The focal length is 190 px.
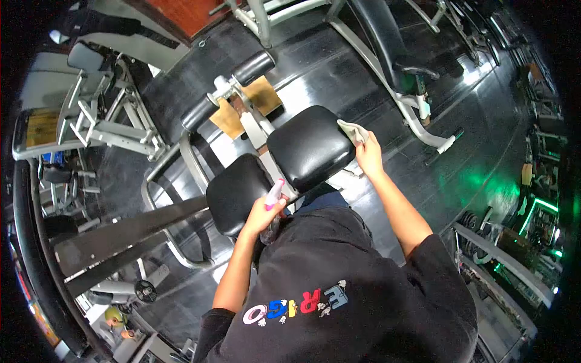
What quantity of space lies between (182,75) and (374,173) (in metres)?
1.748

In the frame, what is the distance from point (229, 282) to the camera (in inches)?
14.91

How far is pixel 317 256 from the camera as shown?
300 mm

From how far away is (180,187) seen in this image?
1369 millimetres

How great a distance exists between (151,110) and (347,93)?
66.94 inches

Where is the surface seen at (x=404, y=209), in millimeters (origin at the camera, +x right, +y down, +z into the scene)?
(252, 40, 346)

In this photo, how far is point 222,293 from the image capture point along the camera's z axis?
0.367 metres

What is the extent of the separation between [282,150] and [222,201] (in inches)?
10.56

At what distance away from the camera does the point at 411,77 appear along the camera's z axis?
0.806 metres

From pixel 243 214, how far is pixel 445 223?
1715 mm

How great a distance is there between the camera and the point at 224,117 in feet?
3.402

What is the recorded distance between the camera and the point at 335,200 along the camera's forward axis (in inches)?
23.99

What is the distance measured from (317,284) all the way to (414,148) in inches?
54.34

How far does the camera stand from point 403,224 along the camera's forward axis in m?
0.344

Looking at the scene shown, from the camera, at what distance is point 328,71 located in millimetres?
1156

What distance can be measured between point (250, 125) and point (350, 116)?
0.824 meters

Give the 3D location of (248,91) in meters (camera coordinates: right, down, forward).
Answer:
(-0.234, -0.578, 0.959)

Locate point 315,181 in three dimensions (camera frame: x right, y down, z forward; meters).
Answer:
(0.077, -0.027, 0.527)
